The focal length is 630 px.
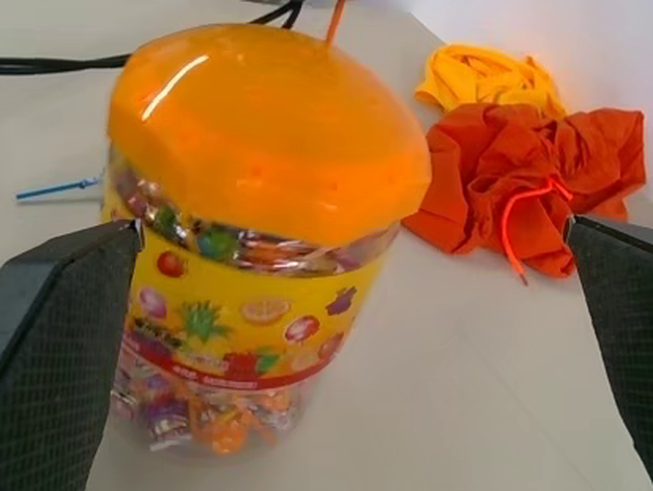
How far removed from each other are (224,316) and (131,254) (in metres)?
0.17

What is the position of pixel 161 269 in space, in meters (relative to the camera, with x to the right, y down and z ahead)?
(-0.066, 0.009, 0.251)

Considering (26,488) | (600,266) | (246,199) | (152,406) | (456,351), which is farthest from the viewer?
(456,351)

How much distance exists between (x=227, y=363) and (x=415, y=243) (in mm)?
299

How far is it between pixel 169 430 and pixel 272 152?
0.18m

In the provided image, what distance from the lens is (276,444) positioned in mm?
373

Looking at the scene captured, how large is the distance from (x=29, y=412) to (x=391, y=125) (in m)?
0.22

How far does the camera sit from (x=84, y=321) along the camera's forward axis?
0.259 feet

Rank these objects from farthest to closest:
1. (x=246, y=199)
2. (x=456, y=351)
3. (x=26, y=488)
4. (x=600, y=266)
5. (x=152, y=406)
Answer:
(x=456, y=351) → (x=152, y=406) → (x=246, y=199) → (x=600, y=266) → (x=26, y=488)

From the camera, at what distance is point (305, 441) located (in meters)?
0.38

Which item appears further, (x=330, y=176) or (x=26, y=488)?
(x=330, y=176)

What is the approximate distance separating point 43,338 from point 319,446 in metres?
0.33

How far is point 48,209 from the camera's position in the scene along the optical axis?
451 mm

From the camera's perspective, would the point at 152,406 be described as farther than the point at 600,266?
Yes

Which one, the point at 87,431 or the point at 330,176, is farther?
the point at 330,176

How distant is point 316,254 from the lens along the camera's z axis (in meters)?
0.25

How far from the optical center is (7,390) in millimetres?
61

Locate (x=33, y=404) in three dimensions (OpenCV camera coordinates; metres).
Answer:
(-0.030, 0.016, 0.066)

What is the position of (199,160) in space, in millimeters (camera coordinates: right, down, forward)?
(-46, -31, 222)

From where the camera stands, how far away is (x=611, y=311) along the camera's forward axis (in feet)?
0.30

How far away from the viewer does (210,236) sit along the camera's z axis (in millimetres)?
238

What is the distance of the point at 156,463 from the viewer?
0.35 meters

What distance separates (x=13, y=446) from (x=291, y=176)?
171 mm
